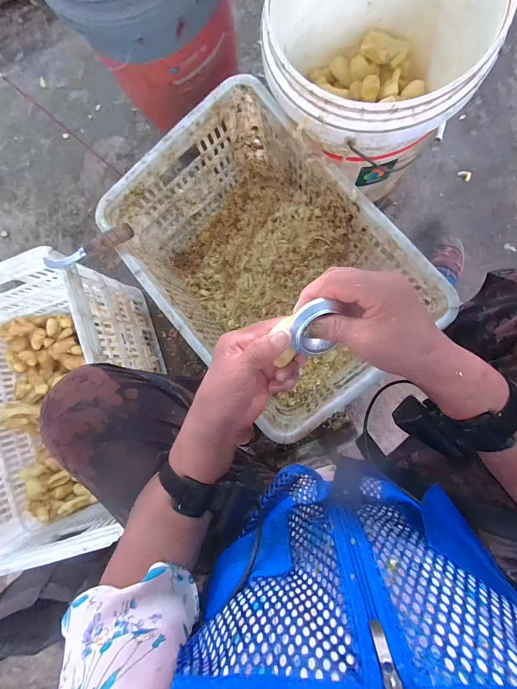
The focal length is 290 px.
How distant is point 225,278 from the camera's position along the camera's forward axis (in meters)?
0.701

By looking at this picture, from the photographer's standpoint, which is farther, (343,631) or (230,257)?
(230,257)

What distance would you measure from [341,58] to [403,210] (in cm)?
34.0

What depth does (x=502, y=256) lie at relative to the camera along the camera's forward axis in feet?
2.291

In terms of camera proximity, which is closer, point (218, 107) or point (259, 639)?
point (259, 639)

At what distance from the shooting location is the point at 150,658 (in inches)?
8.50

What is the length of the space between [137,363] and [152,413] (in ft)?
1.121

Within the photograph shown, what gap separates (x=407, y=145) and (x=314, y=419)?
445mm

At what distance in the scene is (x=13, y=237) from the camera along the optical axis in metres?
0.828

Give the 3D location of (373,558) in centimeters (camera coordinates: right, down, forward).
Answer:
(9.1, 16.9, 22.5)

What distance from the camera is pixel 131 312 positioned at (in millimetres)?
697

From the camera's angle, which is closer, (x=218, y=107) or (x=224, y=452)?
(x=224, y=452)

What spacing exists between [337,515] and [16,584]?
2.048ft

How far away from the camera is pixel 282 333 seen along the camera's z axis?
263 mm

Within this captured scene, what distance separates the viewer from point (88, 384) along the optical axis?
319 mm

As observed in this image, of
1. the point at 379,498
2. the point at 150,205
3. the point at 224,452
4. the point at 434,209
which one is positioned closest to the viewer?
the point at 224,452

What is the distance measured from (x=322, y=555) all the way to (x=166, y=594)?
165mm

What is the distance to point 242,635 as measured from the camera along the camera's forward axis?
20.1 cm

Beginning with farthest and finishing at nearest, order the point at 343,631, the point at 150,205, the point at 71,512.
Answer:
1. the point at 71,512
2. the point at 150,205
3. the point at 343,631

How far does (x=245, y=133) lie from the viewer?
56.7cm

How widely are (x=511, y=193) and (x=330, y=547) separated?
0.892 metres

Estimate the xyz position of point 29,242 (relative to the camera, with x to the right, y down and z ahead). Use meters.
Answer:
(-0.665, -0.294, 0.829)

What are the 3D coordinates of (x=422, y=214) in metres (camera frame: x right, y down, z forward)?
(0.409, -0.324, 0.712)
